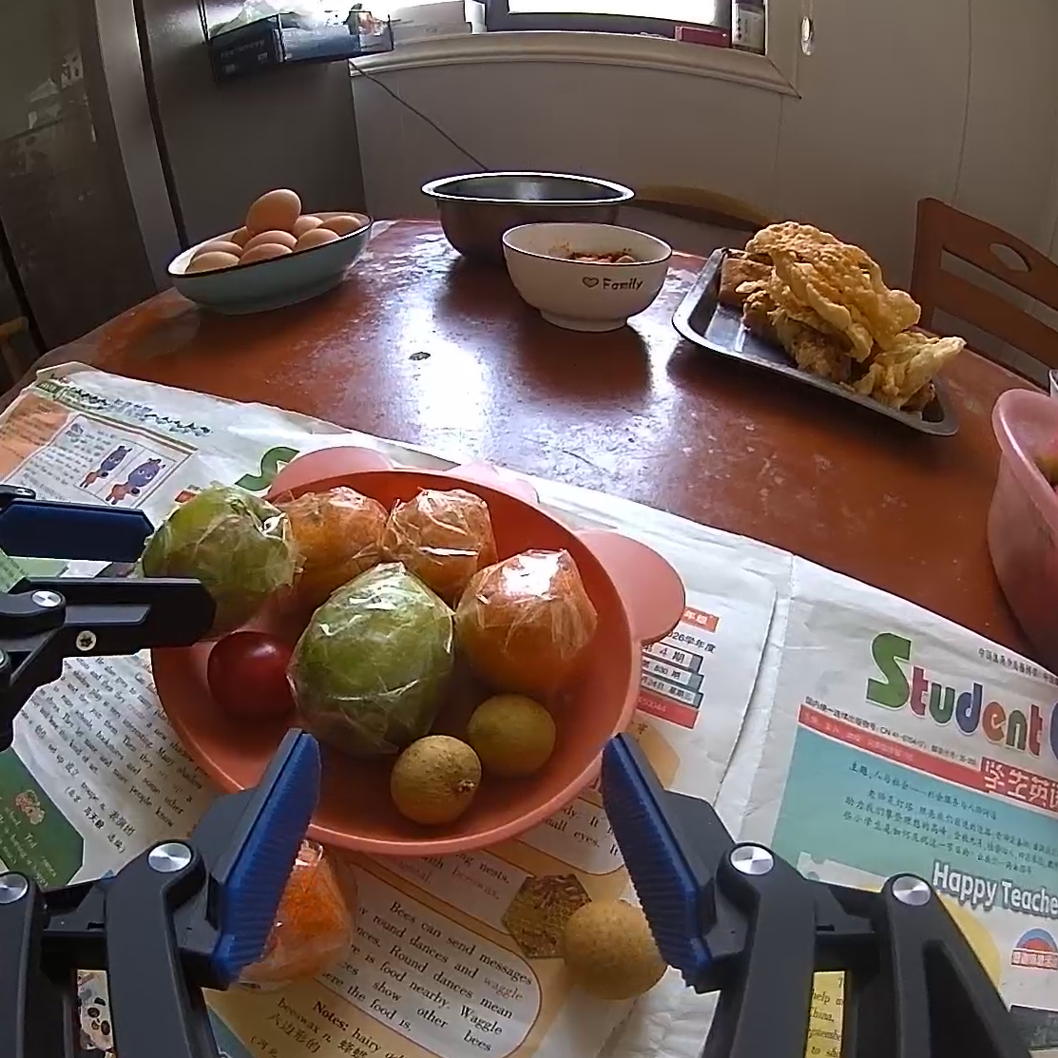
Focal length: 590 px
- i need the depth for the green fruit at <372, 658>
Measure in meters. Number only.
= 0.148
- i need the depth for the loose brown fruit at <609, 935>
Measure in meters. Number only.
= 0.114
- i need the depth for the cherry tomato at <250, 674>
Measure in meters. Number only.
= 0.166
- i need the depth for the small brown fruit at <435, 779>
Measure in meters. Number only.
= 0.141
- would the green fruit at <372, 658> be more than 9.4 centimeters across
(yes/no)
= No.
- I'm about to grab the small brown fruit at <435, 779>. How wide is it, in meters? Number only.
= 0.022
